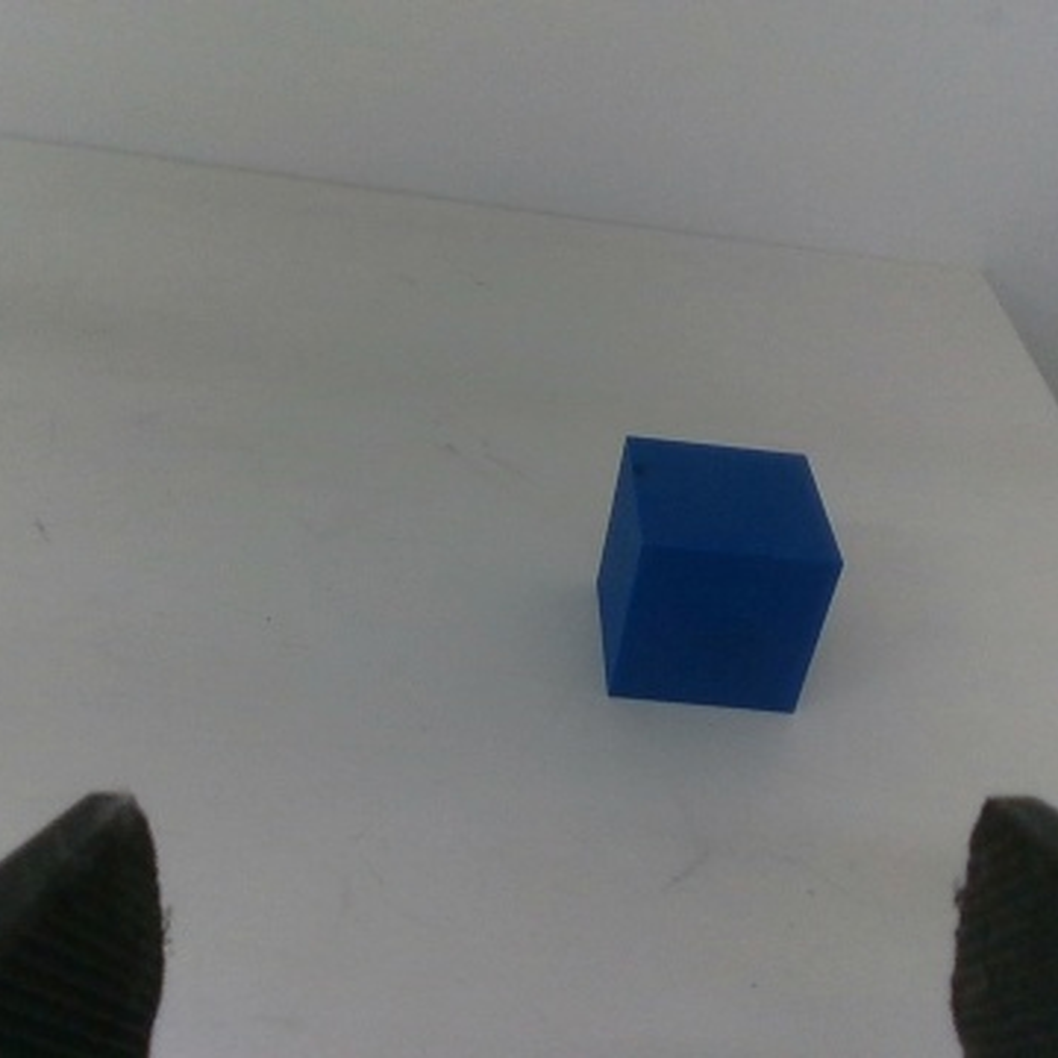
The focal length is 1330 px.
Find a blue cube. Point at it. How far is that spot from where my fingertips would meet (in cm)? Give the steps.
Where the fingertips would meet: pixel (572, 880), depth ≈ 11.9 cm
Blue cube: pixel (721, 559), depth ≈ 32.9 cm
Forward = object depth − fingertip depth = 32.9 − 11.9 = 21.0 cm
Right of the fingertips ≈ 4.9 cm
Down from the fingertips ≈ -2.3 cm
Distance = √(forward² + right² + down²) = √(21.0² + 4.9² + (-2.3)²) = 21.7 cm
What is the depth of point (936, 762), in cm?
35.5
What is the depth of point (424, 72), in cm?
59.2
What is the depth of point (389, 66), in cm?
59.1
